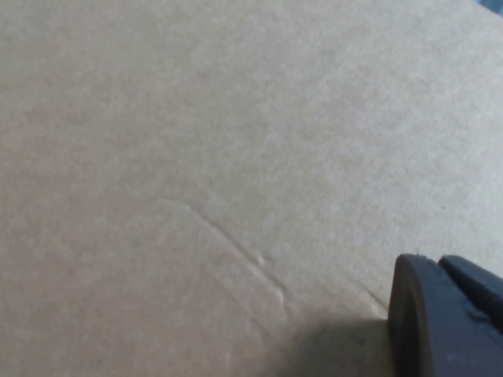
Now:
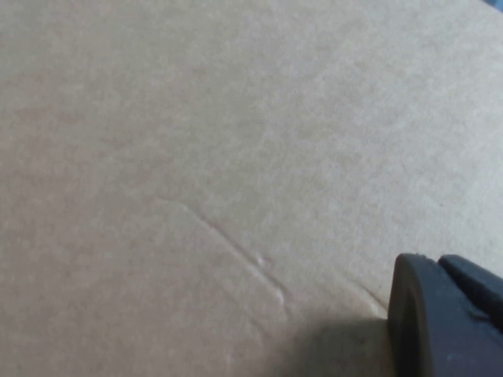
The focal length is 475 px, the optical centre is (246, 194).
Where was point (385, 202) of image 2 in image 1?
[387, 204]
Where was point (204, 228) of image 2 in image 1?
[206, 228]
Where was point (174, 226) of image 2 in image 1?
[177, 225]
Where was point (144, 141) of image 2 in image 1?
[148, 142]
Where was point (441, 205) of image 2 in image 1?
[443, 207]
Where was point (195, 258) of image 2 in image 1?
[196, 257]
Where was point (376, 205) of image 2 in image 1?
[377, 207]
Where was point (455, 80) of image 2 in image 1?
[458, 85]
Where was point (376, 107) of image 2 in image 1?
[378, 110]
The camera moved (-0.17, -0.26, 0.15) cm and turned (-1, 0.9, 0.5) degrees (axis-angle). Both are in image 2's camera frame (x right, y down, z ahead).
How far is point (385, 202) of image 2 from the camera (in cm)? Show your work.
In image 1: (387, 204)
Lens distortion: small
Corrected for the turn = (387, 204) rotated by (1, -0.9, -0.5) degrees = (379, 194)
Parallax in y = 194 - 202 = -8 px, too small to triangulate
Estimated depth ≈ 16.0 cm
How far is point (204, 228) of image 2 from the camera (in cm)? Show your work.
In image 1: (206, 228)
Lens distortion: small
Corrected for the turn = (206, 228) rotated by (1, -0.9, -0.5) degrees = (199, 220)
Parallax in y = 220 - 228 = -8 px, too small to triangulate
Estimated depth ≈ 14.4 cm
